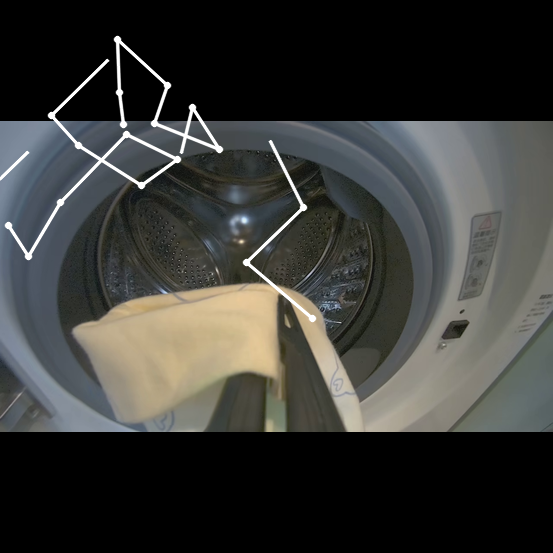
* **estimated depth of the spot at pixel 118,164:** 11.1 cm
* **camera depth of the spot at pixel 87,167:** 11.0 cm
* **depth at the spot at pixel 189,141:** 11.0 cm
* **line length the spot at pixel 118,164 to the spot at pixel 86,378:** 18.3 cm
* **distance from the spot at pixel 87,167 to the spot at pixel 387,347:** 28.8 cm
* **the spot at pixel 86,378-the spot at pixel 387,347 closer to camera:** The spot at pixel 86,378
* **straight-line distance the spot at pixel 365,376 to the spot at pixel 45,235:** 31.1 cm
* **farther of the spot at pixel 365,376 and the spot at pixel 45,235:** The spot at pixel 365,376
